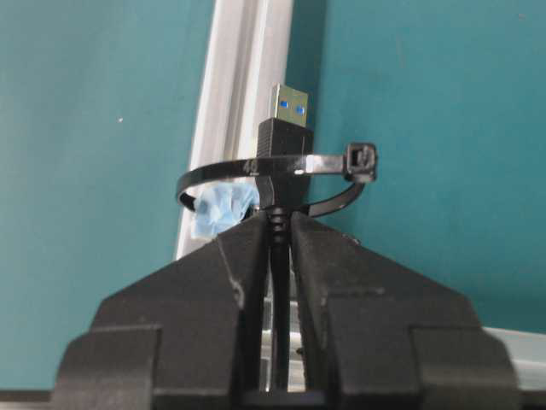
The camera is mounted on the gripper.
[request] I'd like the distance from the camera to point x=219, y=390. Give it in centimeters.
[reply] 6.5
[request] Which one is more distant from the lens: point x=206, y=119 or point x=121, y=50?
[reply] point x=121, y=50
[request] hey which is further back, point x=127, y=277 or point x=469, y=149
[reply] point x=469, y=149
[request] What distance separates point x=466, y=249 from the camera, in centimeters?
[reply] 23.3
